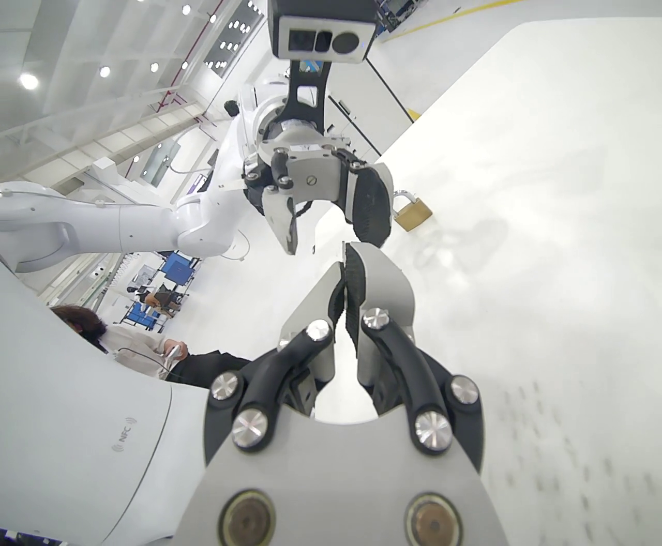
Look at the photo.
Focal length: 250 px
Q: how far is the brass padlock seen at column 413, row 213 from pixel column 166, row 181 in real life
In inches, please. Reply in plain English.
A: Best guess: 282.6 in.
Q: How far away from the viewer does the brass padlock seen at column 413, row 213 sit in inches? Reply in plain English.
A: The brass padlock seen at column 413, row 213 sits about 13.6 in away.
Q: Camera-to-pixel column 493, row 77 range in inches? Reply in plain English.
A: 16.1 in.
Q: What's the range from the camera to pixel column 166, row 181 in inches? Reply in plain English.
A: It's 230.2 in away.
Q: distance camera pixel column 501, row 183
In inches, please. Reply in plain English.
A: It's about 11.2 in away.
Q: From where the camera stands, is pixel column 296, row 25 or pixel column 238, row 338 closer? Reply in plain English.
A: Pixel column 296, row 25 is nearer the lens.
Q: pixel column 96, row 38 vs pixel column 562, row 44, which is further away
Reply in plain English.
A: Pixel column 96, row 38 sits farther back.
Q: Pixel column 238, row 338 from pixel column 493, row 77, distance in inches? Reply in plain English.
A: Close to 117.2 in.
